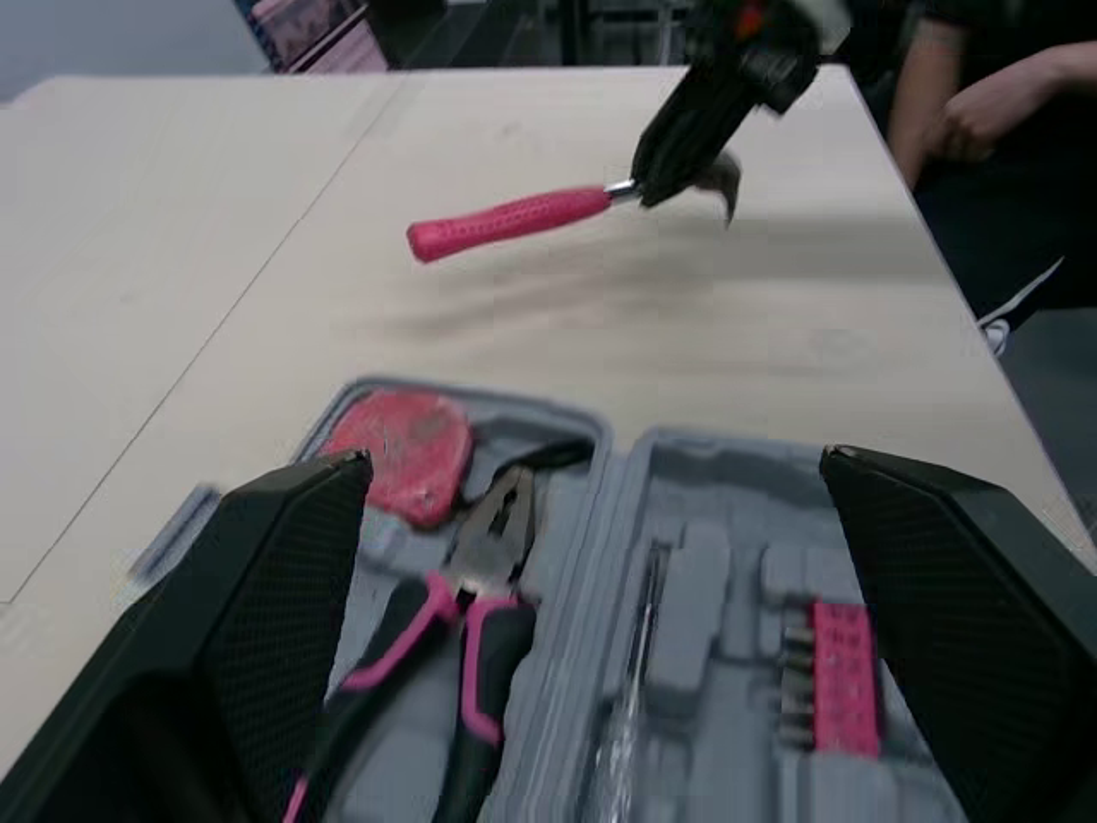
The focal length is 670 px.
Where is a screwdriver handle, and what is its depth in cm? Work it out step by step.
Location: (436, 239)
Opposite edges: (411, 245), (611, 198)
Apparent span = √((611 − 411)² + (245 − 198)²) = 205 px
True span ≈ 11.2 cm
Depth = focal length × true span / apparent span = 670 × 11.2 / 205 = 36.6 cm
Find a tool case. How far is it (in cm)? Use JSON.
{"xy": [772, 527], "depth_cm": 25.0}
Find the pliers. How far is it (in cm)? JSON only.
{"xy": [473, 583], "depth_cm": 22.9}
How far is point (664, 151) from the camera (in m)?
0.336
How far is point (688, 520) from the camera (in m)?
0.252
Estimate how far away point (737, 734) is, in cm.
20.0
